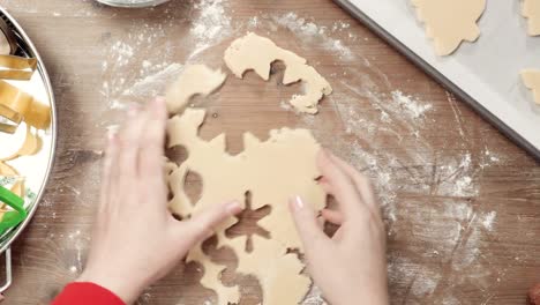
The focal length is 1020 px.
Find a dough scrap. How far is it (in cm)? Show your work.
Position in the image: (262, 65)
Edge pixels: (232, 43), (327, 95)
Size in the image = √((327 − 232)² + (95 − 43)²) = 108 px
Actual size ≈ 11.5 cm
Distance from the camera = focal length × actual size / size in the image = 1020 × 11.5 / 108 = 108.6 cm
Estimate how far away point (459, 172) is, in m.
1.088
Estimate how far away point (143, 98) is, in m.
1.094
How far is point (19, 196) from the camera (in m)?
1.062
